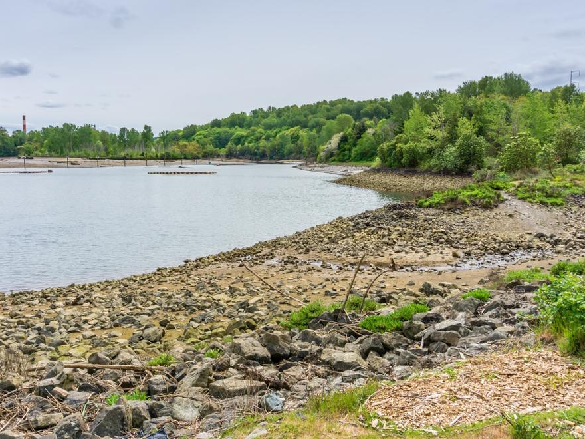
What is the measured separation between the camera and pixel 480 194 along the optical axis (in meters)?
34.4

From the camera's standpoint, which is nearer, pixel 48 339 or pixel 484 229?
pixel 48 339

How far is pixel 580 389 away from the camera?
555 cm

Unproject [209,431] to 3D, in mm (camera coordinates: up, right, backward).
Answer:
(-2386, -940, -5427)

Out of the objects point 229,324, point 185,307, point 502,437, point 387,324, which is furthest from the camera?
point 185,307

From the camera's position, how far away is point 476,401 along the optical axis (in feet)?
18.0

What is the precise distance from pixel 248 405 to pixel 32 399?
2.78 metres

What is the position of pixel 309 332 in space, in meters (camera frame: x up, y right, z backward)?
(-2.14, 0.32, -9.15)

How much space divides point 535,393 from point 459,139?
69743 mm

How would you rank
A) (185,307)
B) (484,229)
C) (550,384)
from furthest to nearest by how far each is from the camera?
(484,229) → (185,307) → (550,384)

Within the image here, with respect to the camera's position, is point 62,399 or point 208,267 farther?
point 208,267

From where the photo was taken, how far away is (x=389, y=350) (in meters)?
8.25

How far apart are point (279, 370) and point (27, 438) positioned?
142 inches

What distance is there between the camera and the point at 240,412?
5.81 meters

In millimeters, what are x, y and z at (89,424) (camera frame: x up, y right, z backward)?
(-2411, -2395, -5659)

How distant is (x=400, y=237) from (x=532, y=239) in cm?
633

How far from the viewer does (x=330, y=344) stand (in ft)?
28.1

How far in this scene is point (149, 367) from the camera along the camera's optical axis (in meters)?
7.82

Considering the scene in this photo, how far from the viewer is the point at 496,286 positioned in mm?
13085

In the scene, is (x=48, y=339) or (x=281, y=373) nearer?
(x=281, y=373)

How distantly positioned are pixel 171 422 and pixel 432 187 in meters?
59.3

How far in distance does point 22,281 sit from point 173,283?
735 centimetres

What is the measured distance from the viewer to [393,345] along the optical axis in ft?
27.2
